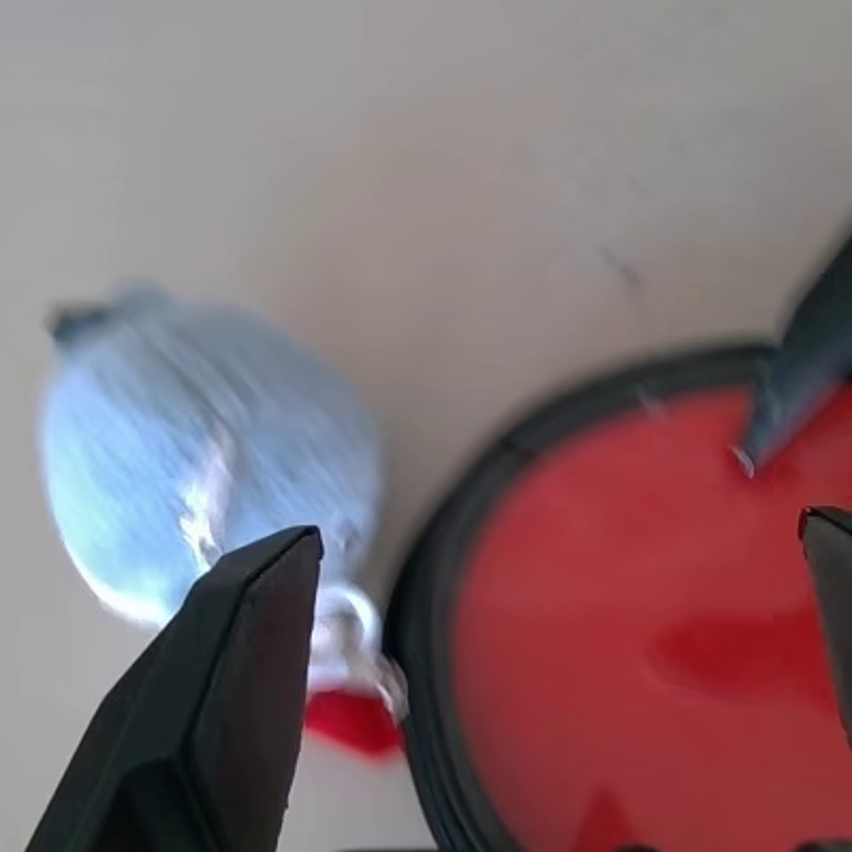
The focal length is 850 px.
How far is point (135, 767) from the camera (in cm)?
7.4
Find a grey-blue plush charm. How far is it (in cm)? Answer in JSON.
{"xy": [197, 432], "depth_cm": 19.9}
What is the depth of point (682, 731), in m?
0.20
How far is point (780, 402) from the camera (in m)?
0.22
